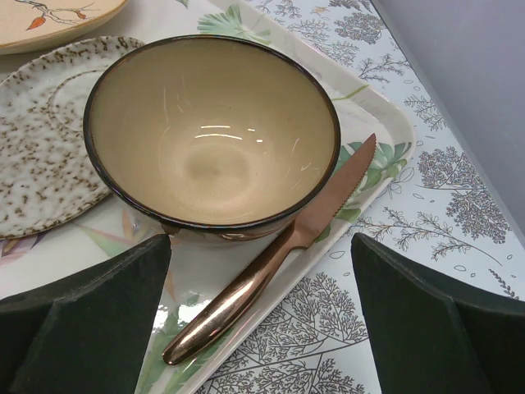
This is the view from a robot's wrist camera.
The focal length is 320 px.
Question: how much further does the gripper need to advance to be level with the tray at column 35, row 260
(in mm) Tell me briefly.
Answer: Estimated 9mm.

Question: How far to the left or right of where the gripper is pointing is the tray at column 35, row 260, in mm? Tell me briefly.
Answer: 128mm left or so.

